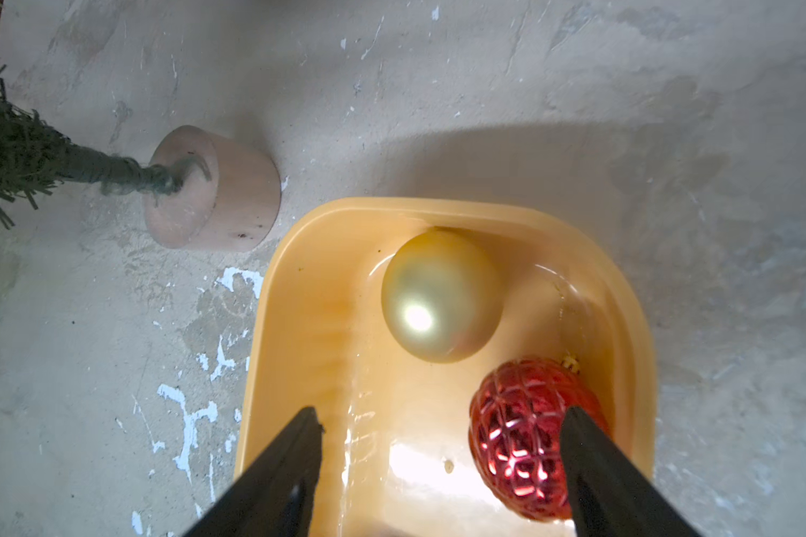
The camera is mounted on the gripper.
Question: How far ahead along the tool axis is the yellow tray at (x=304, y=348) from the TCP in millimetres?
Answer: about 74mm

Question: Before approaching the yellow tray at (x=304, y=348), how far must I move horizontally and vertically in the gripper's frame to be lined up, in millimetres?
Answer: left: 69mm and down: 46mm

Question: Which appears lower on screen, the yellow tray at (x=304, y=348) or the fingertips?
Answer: the fingertips

